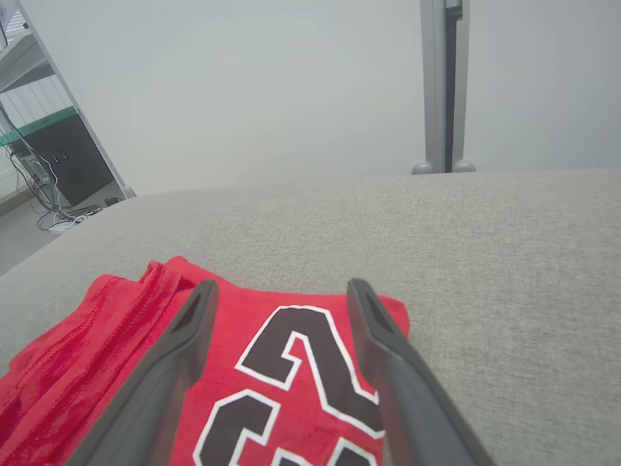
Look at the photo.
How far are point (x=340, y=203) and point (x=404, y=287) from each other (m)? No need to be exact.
0.15 m.

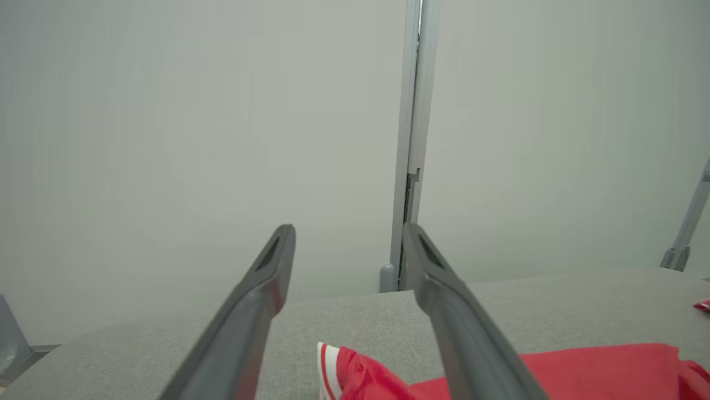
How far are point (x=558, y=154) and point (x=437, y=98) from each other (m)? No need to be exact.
0.39 m.

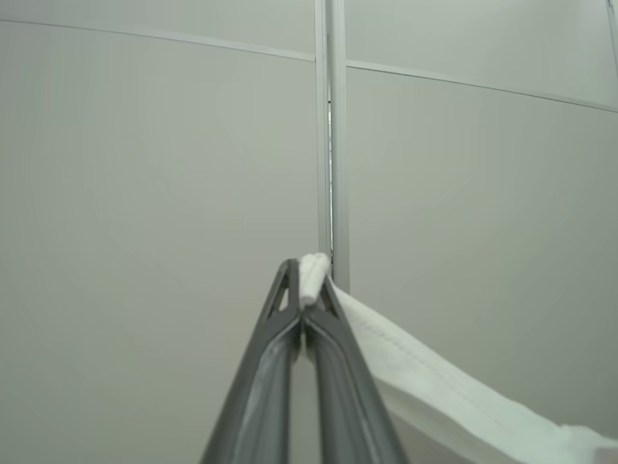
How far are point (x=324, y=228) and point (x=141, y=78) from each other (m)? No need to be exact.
0.51 m.

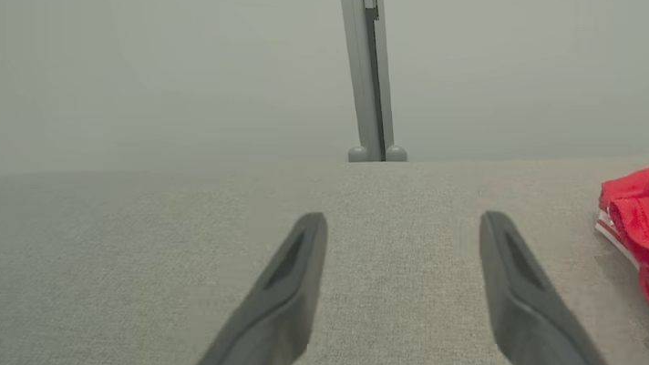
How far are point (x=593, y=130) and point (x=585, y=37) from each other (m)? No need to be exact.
0.17 m.

